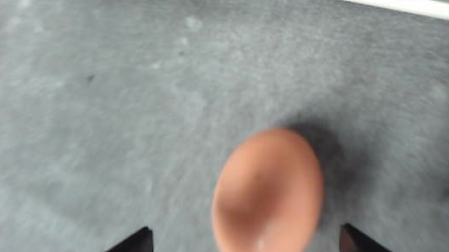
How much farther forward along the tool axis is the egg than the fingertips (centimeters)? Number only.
2

